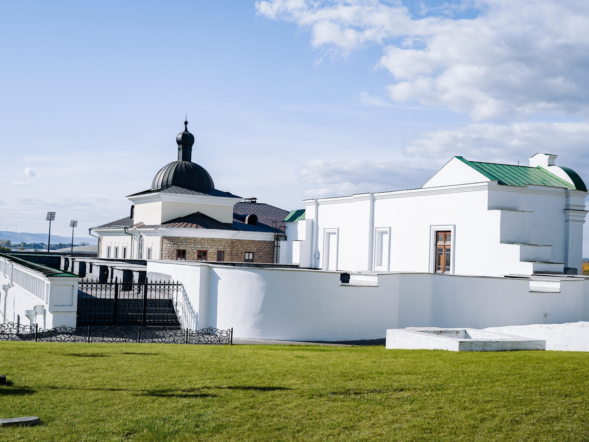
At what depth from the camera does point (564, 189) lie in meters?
23.0

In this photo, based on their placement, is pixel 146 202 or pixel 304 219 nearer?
pixel 304 219

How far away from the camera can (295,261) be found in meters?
31.4

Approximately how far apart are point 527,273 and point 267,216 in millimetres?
30916

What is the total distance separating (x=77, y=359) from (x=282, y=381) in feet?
13.2

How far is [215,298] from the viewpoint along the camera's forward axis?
17.4 metres

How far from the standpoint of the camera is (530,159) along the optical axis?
87.0 ft

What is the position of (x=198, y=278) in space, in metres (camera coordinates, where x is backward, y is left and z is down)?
(-17.59, 3.06, 1.84)

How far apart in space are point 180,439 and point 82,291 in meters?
17.1

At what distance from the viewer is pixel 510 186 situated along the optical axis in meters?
21.5

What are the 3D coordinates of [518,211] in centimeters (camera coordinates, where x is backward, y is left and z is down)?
(-2094, -849, -35)

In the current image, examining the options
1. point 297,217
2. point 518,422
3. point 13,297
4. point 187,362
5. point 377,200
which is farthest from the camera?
point 297,217

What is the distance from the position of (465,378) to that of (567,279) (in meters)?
11.7

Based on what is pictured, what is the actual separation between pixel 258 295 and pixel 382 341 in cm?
410

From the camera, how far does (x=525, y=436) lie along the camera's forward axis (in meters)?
5.72

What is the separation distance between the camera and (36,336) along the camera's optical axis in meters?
13.6

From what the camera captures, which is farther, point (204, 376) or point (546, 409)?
point (204, 376)

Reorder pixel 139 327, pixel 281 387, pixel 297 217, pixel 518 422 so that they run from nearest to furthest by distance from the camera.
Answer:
pixel 518 422, pixel 281 387, pixel 139 327, pixel 297 217

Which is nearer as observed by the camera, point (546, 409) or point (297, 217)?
point (546, 409)

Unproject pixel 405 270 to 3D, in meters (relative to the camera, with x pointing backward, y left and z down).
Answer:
(-24.48, -4.93, 2.21)

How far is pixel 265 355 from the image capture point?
11054 millimetres

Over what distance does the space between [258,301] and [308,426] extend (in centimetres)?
1084

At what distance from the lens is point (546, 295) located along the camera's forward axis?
18.1m
